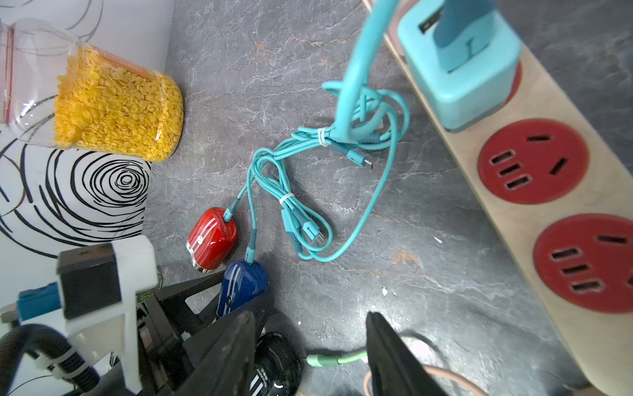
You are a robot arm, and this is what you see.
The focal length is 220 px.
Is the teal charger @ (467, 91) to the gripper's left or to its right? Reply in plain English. The lateral correction needed for the teal charger @ (467, 91) is to the right.
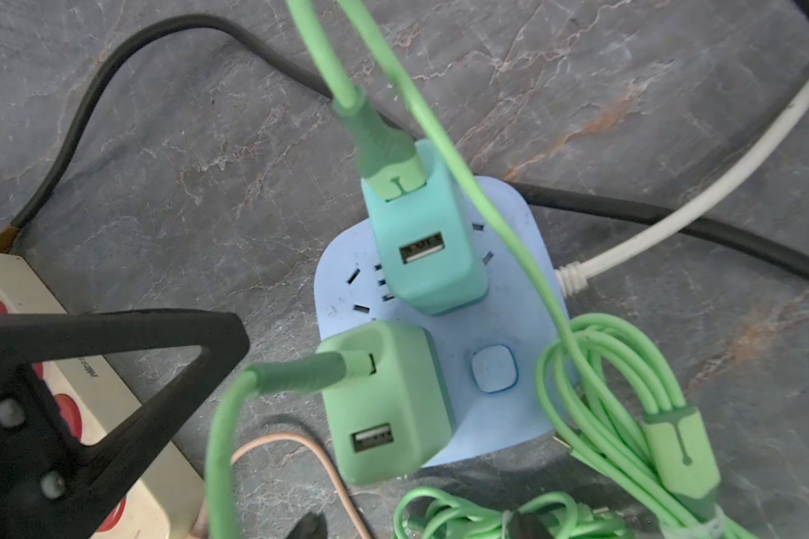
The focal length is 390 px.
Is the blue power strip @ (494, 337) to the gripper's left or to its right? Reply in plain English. The lateral correction needed for the blue power strip @ (494, 337) is to the right.
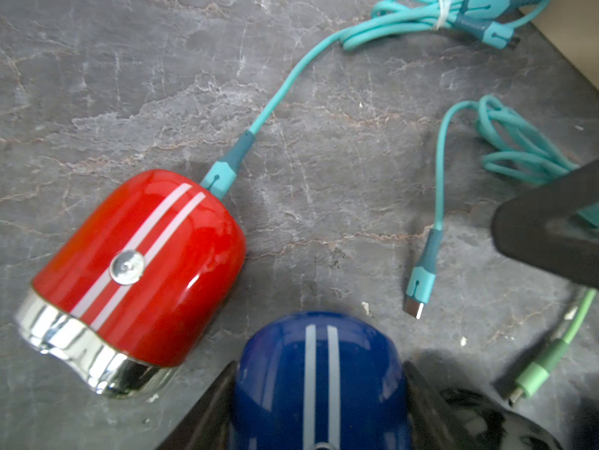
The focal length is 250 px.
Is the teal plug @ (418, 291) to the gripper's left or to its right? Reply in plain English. The lateral correction needed for the teal plug @ (418, 291) is to the right.
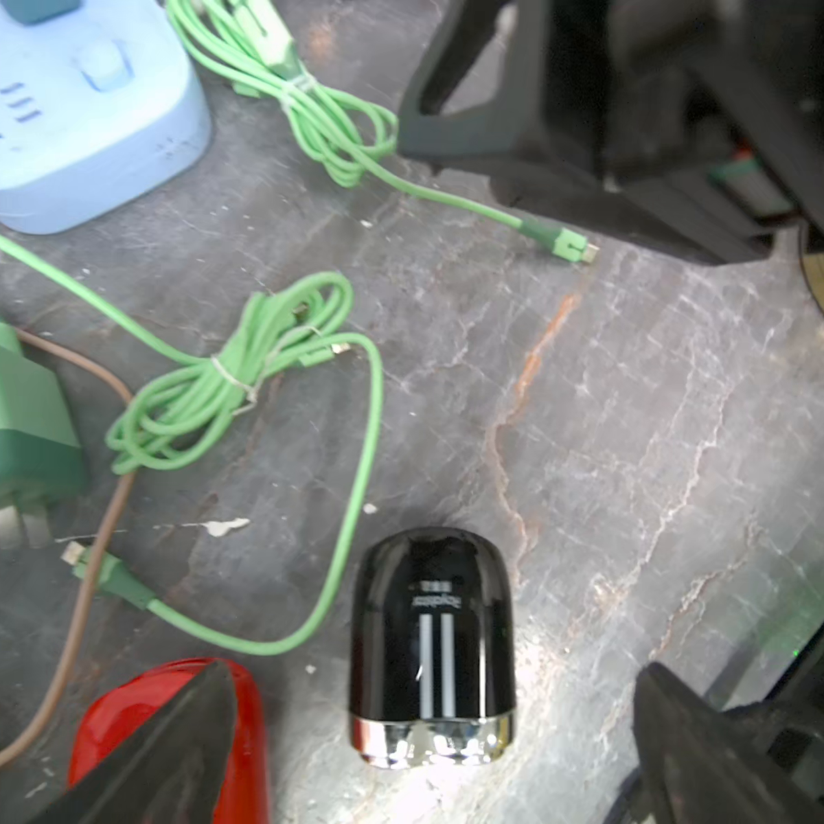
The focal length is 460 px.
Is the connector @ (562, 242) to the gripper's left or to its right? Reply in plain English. The lateral correction needed for the connector @ (562, 242) is to the right.
